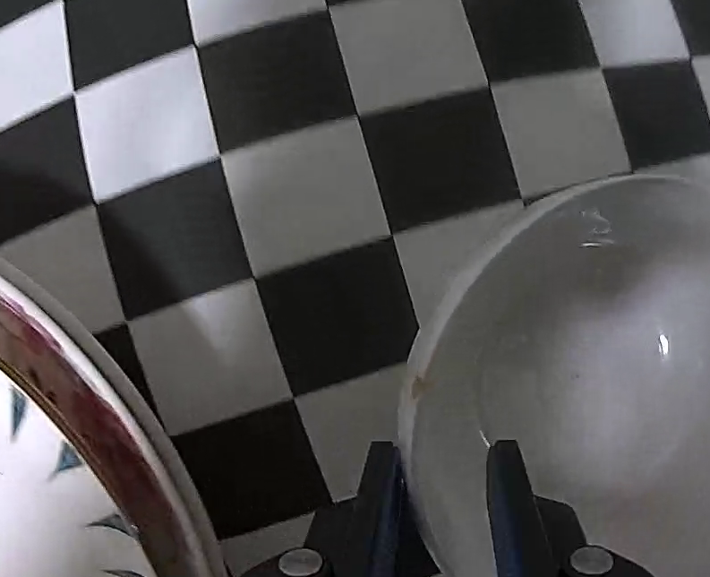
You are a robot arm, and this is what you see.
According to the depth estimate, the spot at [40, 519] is 14 centimetres from the camera.
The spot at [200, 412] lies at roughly 16 centimetres from the camera.
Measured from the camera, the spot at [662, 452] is 14 centimetres away.
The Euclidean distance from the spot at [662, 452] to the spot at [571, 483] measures 3 centimetres.
